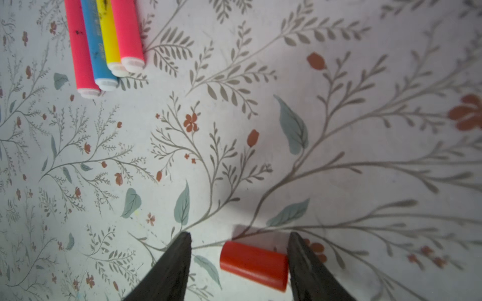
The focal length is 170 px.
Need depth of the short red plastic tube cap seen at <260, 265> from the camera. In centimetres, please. It's about 9.4 centimetres away.
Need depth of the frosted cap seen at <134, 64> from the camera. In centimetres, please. It's about 12.8 centimetres away.
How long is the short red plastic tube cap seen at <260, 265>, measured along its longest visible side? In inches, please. 1.6 inches or so.
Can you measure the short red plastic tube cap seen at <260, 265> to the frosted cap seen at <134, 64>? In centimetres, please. Straight line: 15.5 centimetres.
